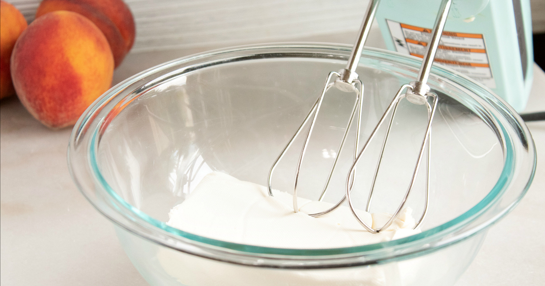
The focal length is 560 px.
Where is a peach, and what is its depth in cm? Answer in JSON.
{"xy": [61, 67], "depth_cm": 39.4}
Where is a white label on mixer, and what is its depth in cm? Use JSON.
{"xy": [447, 51], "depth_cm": 37.5}
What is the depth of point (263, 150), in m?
0.351
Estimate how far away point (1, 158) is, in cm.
41.8
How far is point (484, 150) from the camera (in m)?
0.285
